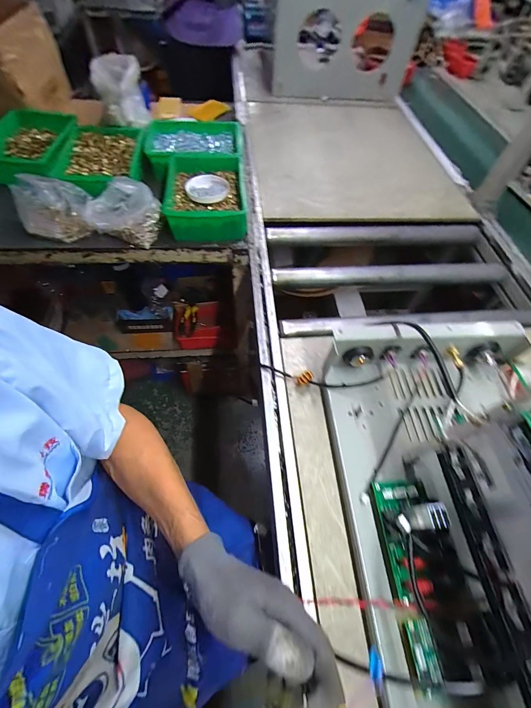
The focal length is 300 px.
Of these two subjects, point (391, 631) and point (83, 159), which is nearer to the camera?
point (391, 631)

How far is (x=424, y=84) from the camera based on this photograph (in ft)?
4.433

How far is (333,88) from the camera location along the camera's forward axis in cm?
109.4

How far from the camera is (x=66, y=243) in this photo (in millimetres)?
634

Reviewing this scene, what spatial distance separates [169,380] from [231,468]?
1.452 feet

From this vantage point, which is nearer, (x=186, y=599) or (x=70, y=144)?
(x=186, y=599)

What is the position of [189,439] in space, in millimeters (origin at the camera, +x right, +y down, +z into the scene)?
(-293, 329, 1167)

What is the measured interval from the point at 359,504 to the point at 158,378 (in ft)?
3.363

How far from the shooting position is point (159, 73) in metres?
1.603

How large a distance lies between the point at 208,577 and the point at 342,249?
78.9 centimetres

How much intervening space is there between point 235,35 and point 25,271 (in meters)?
1.310

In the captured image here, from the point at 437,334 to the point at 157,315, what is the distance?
2.738 feet

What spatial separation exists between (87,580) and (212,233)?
62.7 centimetres

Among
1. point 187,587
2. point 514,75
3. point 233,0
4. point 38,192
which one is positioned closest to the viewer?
point 187,587

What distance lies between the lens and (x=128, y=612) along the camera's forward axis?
0.375 meters

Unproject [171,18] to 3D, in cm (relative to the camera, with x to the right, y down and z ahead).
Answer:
(-34.9, -124.3, 111.8)

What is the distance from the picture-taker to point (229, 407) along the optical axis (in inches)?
49.87

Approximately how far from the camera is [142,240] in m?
0.648

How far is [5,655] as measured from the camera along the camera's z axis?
9.28 inches

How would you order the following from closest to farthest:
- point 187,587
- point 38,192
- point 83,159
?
1. point 187,587
2. point 38,192
3. point 83,159

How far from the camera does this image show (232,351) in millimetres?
1013

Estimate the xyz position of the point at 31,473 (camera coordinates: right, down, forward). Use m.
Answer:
(-0.189, 0.096, 0.243)

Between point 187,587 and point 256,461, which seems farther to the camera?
point 256,461
